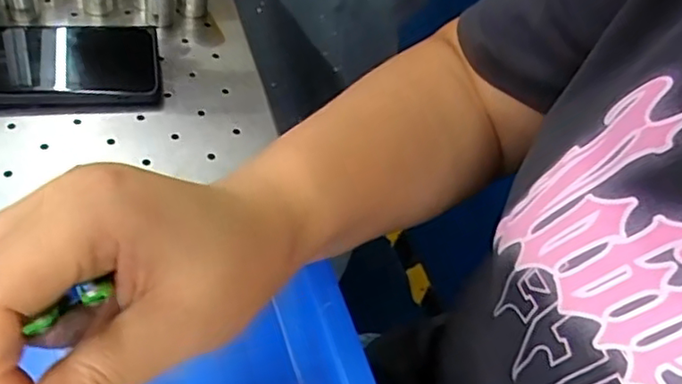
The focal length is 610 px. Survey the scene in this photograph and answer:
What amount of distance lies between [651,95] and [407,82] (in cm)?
12.6

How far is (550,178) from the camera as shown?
254 millimetres

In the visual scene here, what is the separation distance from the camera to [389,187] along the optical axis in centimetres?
27.6

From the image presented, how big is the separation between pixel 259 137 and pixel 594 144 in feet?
0.669

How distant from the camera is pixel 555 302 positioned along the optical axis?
235 mm

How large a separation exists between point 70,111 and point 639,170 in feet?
1.037

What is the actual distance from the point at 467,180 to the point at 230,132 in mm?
148

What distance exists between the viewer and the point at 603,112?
240 mm

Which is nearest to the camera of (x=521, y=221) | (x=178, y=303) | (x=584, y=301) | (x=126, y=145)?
(x=178, y=303)

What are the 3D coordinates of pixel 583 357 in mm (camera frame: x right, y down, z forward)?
(80, 55, 224)

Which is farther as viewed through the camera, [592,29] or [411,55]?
[411,55]

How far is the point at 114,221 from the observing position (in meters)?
0.160

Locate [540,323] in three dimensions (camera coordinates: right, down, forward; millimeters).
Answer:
(71, 47, 239)

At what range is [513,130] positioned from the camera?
337 millimetres

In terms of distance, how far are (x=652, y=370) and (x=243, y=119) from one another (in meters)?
0.265

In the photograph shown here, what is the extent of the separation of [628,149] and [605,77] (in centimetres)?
4.6

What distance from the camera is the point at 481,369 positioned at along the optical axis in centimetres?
28.2

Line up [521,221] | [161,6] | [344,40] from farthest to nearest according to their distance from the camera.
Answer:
[344,40]
[161,6]
[521,221]

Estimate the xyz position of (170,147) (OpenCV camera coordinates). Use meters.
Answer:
(-0.105, -0.027, 0.361)

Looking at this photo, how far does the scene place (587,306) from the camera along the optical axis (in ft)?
0.742

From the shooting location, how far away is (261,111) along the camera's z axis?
0.402 m

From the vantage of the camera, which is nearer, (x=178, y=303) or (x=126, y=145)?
(x=178, y=303)

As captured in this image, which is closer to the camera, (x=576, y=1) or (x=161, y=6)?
(x=576, y=1)
